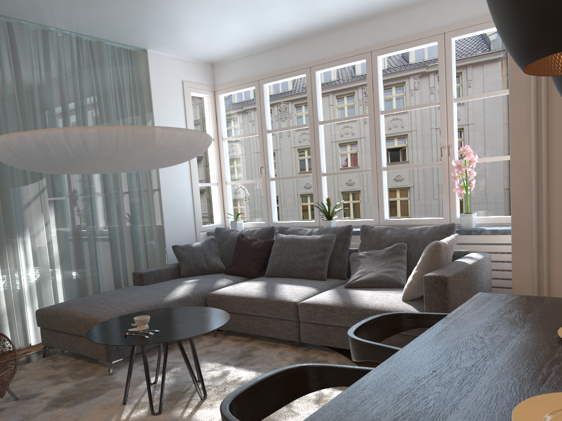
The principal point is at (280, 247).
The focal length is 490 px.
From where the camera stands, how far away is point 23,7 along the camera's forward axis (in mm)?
3795

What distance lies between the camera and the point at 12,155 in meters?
2.86

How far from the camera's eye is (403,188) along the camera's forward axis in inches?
2355

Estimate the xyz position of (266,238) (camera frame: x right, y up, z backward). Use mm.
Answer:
(-145, 87, -4833)

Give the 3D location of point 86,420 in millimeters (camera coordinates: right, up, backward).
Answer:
(-1094, -978, -2728)

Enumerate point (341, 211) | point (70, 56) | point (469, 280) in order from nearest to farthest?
point (469, 280), point (70, 56), point (341, 211)

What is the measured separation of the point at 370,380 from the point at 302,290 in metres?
2.51

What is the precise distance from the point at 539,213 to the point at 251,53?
11.9 feet

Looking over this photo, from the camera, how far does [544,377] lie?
128 centimetres

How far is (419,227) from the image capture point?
394cm

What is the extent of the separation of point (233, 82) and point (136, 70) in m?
1.14

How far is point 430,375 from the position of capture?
134 centimetres

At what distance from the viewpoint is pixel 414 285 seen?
321 centimetres

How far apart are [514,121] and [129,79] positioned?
11.9 ft

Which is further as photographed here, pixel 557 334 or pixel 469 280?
pixel 469 280

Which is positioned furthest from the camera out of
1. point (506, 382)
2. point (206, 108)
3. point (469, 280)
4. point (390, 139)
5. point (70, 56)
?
point (390, 139)

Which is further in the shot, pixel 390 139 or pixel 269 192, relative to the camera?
pixel 390 139

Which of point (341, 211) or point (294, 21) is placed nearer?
point (294, 21)

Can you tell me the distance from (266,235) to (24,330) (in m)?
2.30

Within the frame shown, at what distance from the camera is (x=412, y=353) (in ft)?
5.01

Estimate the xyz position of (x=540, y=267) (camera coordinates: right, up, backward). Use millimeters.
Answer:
(1654, -133, -3089)

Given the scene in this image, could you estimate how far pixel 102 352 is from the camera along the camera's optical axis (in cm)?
345

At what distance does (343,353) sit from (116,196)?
2.72 metres
